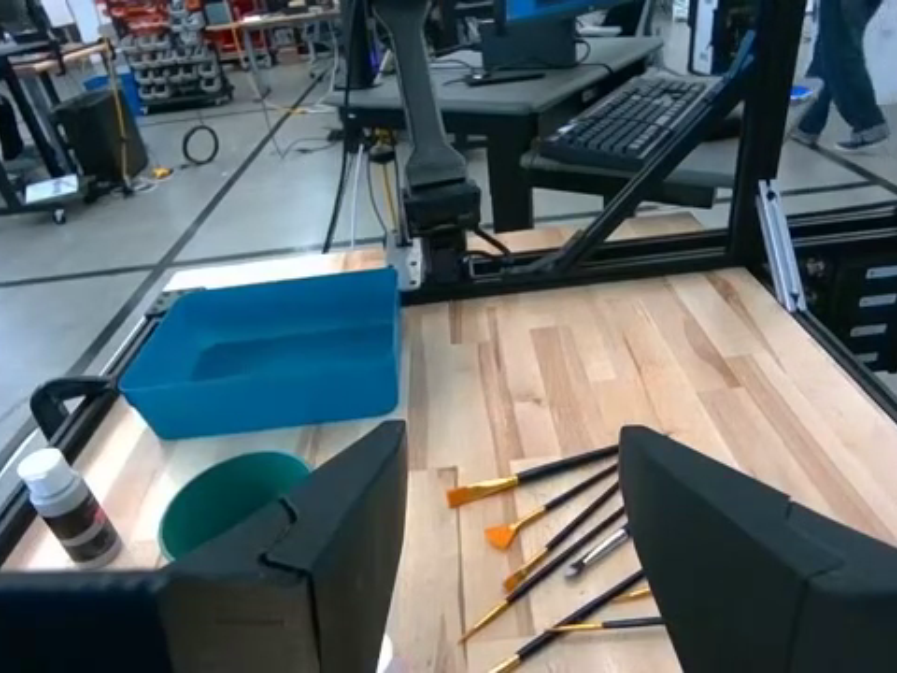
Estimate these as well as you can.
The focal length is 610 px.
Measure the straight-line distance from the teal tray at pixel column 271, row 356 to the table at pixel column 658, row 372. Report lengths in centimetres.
The 3D distance between the teal tray at pixel column 271, row 356 and the table at pixel column 658, row 372 comes to 41 cm.
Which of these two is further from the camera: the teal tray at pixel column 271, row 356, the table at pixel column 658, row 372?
Measured from the camera, the farther of the teal tray at pixel column 271, row 356 and the table at pixel column 658, row 372 is the teal tray.
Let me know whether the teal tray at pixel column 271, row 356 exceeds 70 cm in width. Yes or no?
No
